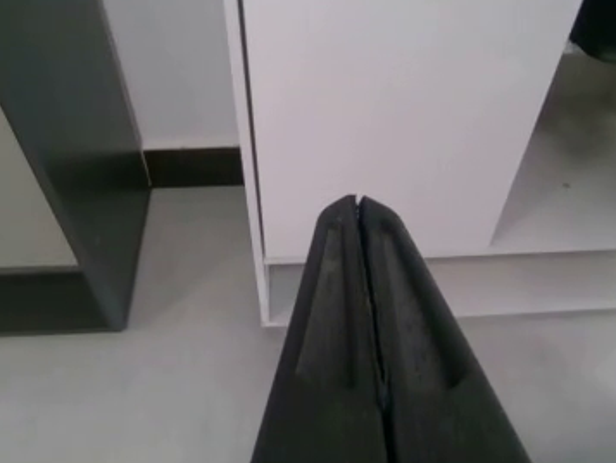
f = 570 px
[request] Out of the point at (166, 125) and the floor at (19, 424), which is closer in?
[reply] The floor at (19, 424).
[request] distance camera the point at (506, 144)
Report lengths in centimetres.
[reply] Around 39.6 centimetres.
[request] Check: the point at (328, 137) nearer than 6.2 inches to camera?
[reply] No.
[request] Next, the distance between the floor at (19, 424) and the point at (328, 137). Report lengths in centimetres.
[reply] Around 37.3 centimetres.
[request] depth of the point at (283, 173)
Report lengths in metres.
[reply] Around 0.404 metres.
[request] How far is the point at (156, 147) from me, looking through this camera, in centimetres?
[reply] Around 64.8 centimetres.
